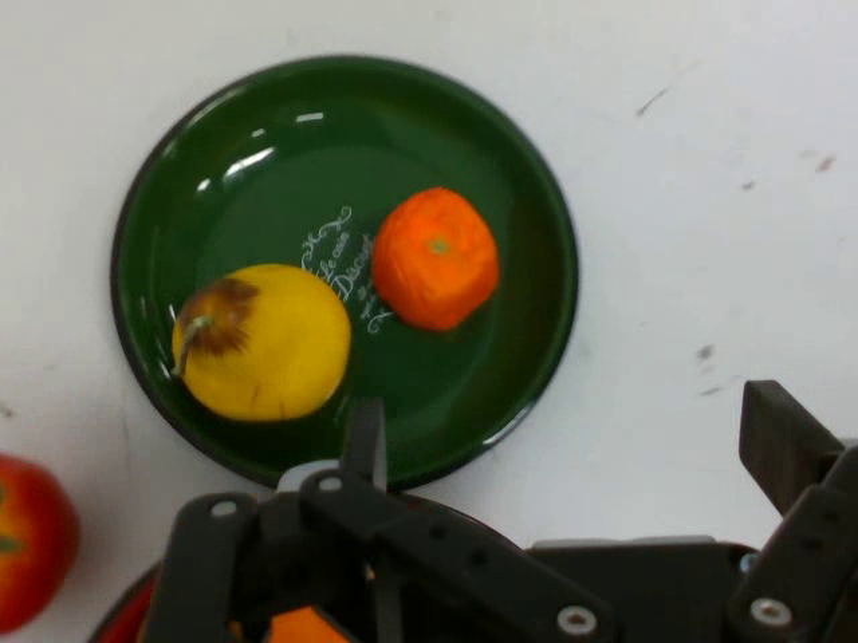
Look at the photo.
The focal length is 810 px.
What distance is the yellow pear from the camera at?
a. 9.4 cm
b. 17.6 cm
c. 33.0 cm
c
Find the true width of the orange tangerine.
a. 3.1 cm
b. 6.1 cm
b
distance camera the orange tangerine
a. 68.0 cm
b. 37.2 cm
b
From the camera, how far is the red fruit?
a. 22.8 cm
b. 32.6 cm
b
